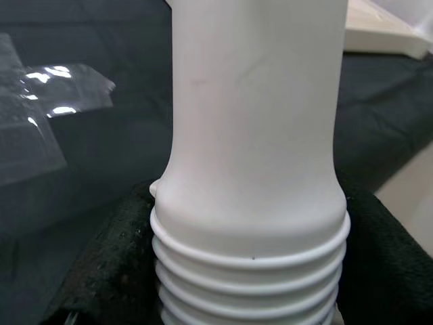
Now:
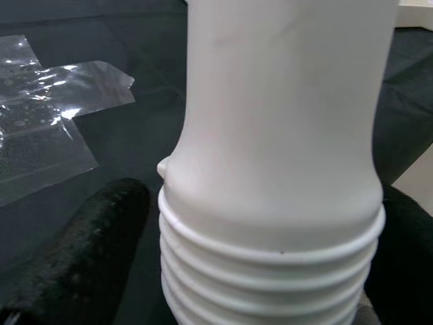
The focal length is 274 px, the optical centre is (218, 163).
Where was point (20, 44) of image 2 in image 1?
[3, 43]
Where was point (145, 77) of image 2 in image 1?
[126, 83]
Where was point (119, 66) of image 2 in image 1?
[101, 70]
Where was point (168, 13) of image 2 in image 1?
[157, 24]
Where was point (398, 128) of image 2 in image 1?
[371, 148]
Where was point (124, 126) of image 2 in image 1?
[98, 129]
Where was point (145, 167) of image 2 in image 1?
[116, 169]
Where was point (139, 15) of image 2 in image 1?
[128, 24]
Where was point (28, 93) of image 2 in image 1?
[4, 90]
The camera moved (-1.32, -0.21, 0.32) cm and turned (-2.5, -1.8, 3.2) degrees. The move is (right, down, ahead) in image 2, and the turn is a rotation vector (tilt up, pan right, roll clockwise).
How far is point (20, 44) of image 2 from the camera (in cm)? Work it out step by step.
Match in image 1: (3, 43)
Lens distortion: small
With the camera's turn undone = (3, 43) rotated by (2.5, 1.8, -3.2) degrees = (6, 44)
Parallax in x = 6 - 20 = -14 px
Pixels from centre = 6 - 218 = -212 px
Depth = (focal length * move right - pixels from centre * move ahead) / parallax = (274 * (-1.32) - (-212) * 0.32) / (-14) = (-361.68 - (-67.84)) / (-14) = -293.84 / (-14) = 21.0 cm
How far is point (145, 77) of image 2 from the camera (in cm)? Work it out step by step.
Match in image 1: (126, 83)
Lens distortion: small
With the camera's turn undone = (126, 83) rotated by (2.5, 1.8, -3.2) degrees = (130, 76)
Parallax in x = 130 - 145 = -15 px
Pixels from centre = 130 - 218 = -88 px
Depth = (focal length * move right - pixels from centre * move ahead) / parallax = (274 * (-1.32) - (-88) * 0.32) / (-15) = (-361.68 - (-28.16)) / (-15) = -333.52 / (-15) = 22.2 cm
